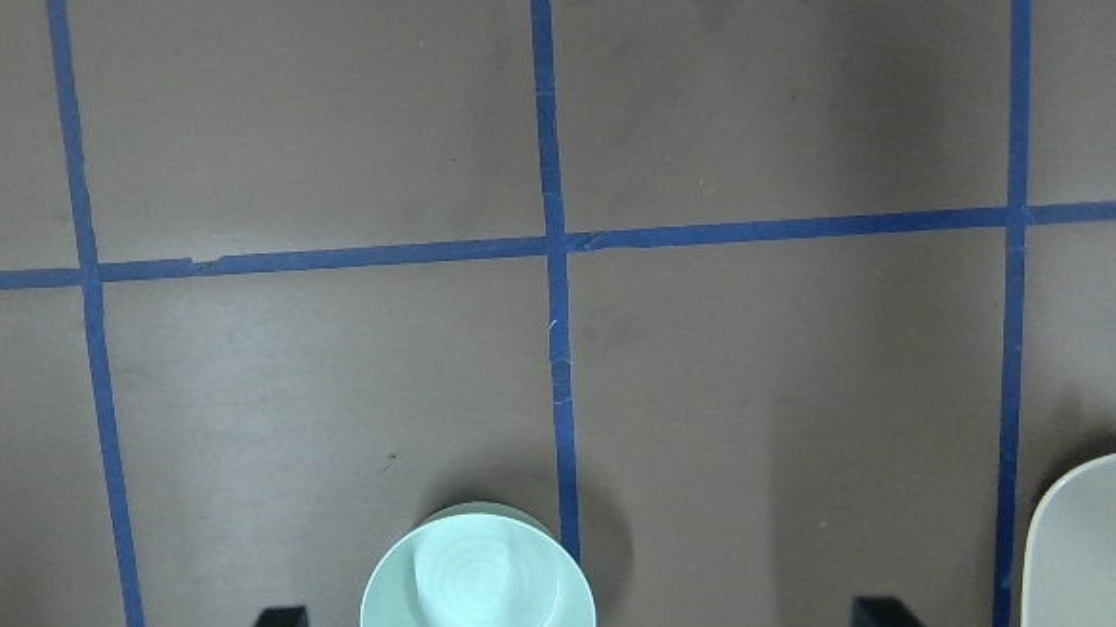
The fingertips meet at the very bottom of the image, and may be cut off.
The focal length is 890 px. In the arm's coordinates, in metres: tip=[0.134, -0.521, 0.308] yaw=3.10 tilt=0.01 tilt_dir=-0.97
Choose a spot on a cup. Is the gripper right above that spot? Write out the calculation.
Cup: pixel (477, 606)
Where the gripper would land: (541, 360)
Offset right in the picture: about -0.037 m
Offset up in the picture: about -0.139 m
Picture right, in the arm's axes = (cos(yaw), sin(yaw)) = (cos(3.10), sin(3.10)) = (-0.999, 0.042)
Picture up, in the arm's axes = (-sin(yaw), cos(yaw)) = (-0.042, -0.999)
Move = offset right * picture right + offset up * picture up = -0.037 * (-0.999, 0.042) + (-0.139) * (-0.042, -0.999) = (0.043, 0.137) m
New position = tip + move = (0.134, -0.521) + (0.043, 0.137) = (0.177, -0.384) m
Distance to move = sqrt(0.043^2 + 0.137^2) = 0.144 m
Lined up (within 0.02 m)? 0.144 >= 0.02, so no
